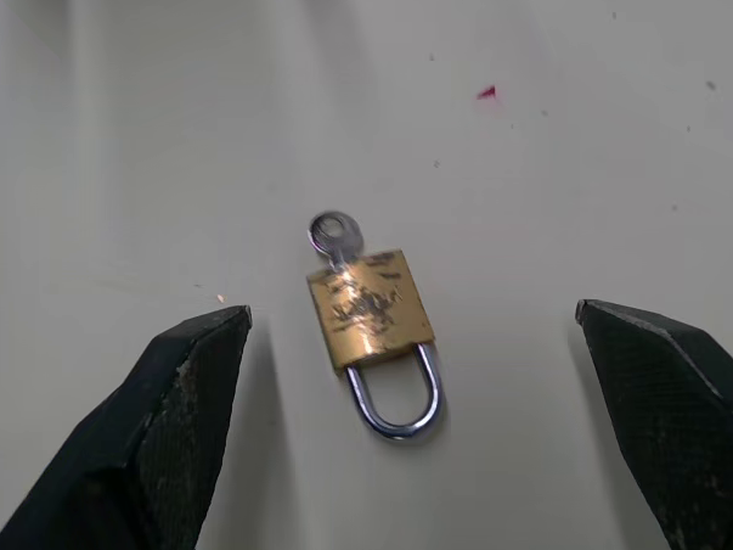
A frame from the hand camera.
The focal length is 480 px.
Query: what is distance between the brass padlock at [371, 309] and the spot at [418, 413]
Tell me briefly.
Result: Around 25 mm, point to point.
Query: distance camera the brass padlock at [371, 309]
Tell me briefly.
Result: 105 mm from the camera.
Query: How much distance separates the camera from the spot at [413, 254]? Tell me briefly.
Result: Maybe 121 mm.
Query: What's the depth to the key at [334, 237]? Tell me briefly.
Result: 122 mm.
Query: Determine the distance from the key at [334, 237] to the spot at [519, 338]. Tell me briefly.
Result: roughly 51 mm
